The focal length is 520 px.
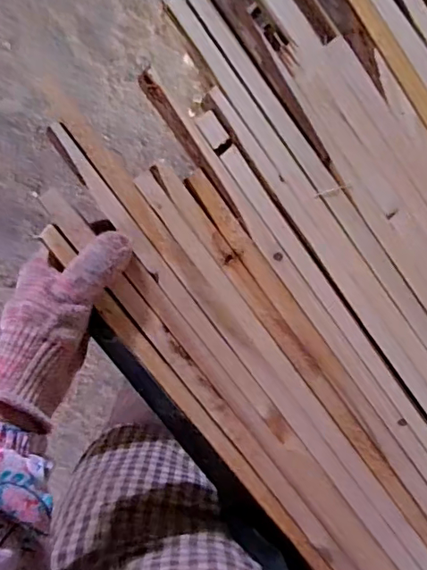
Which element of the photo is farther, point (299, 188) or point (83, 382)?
point (83, 382)

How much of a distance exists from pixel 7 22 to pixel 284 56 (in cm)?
90.0

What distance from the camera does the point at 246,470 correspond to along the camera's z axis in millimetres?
410

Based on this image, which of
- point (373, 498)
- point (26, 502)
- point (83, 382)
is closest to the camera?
point (26, 502)

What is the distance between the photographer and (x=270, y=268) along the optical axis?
1.275ft

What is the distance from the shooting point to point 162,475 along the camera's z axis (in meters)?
0.580

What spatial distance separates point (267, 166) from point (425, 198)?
119mm

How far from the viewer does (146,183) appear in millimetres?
373

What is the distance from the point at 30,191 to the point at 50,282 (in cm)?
86.0

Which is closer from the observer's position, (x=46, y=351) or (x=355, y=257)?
(x=46, y=351)

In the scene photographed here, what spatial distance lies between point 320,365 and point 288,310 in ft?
0.164

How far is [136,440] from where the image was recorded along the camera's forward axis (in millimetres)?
655

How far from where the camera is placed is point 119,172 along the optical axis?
1.221 ft

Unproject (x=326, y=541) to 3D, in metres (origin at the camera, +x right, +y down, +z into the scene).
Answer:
(0.090, 0.205, 0.417)

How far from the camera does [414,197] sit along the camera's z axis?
1.254 ft

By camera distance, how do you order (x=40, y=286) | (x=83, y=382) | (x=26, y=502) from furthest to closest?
1. (x=83, y=382)
2. (x=40, y=286)
3. (x=26, y=502)

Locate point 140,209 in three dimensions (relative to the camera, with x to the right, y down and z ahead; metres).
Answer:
(-0.052, -0.054, 0.375)

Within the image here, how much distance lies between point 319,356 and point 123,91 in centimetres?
87.4

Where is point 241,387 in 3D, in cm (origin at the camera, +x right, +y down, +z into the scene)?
(2.2, 7.8, 39.6)

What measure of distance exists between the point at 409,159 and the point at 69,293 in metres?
0.261

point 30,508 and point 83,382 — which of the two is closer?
point 30,508

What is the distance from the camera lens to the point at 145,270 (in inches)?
14.93

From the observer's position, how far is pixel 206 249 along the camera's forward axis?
1.252ft
